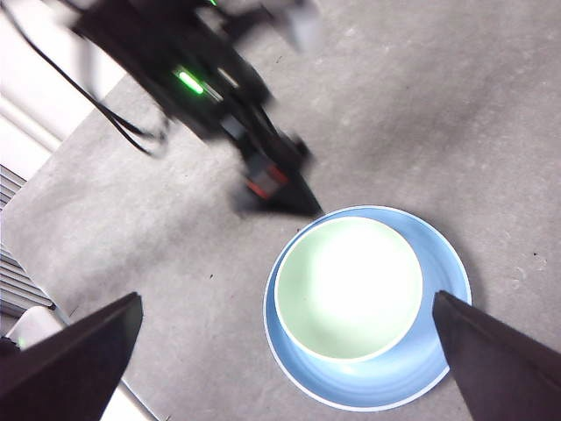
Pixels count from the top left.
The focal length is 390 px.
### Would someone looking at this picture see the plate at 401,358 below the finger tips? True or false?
true

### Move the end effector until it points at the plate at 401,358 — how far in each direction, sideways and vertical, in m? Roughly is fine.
0.10 m right, 0.18 m down

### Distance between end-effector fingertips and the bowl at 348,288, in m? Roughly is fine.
0.30 m

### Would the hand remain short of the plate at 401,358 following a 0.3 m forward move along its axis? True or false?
false

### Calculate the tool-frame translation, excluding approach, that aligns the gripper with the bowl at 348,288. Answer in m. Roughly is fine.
0.06 m right, 0.15 m down

